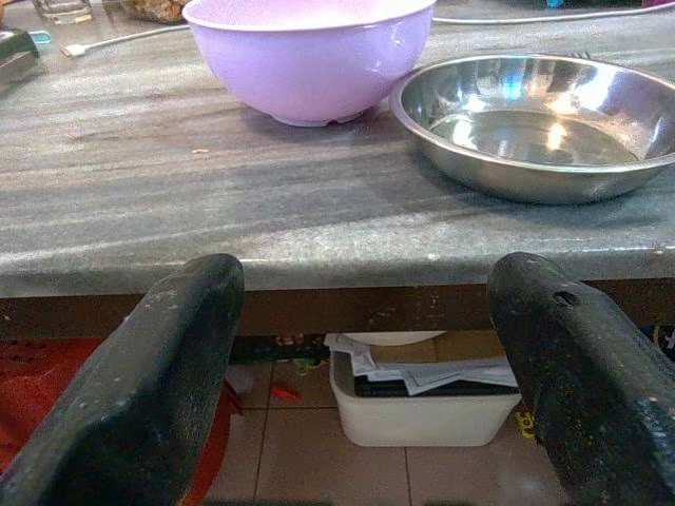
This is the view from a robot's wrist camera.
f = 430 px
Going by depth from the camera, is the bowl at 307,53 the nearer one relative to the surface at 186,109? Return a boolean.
True
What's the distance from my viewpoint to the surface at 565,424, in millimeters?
70 millimeters.
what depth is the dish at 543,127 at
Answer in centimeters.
23.7 centimeters.
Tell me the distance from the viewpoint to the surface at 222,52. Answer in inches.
8.3 inches.
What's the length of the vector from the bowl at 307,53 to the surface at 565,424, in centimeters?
18.9 centimeters.
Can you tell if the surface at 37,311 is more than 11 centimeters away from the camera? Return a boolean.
True
